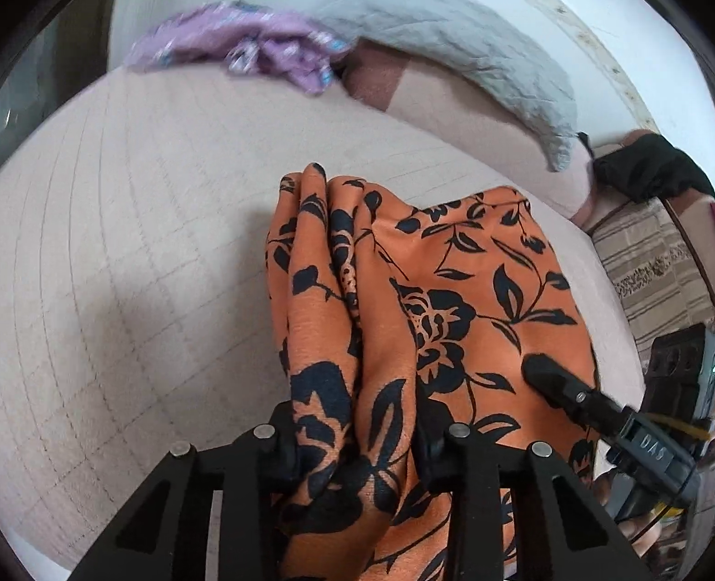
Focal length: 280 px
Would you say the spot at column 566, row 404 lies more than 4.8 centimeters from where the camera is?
yes
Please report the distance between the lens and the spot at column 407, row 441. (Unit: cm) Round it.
8
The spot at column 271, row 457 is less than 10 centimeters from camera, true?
yes
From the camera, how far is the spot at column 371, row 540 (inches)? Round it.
2
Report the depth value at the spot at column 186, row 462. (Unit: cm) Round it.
6
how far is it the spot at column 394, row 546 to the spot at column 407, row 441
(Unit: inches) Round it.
2
